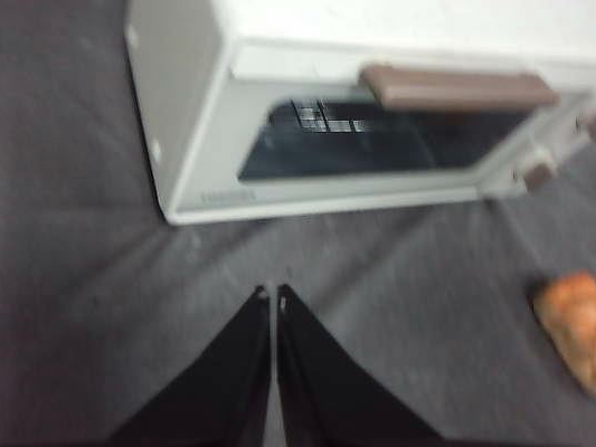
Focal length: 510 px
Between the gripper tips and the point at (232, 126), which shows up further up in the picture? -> the point at (232, 126)
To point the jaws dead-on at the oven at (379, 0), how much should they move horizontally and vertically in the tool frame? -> right by 5.9 cm and up by 6.6 cm
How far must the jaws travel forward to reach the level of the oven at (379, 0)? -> approx. 19.0 cm
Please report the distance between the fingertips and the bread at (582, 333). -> approx. 39.1 cm
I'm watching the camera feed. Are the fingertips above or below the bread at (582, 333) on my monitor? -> above
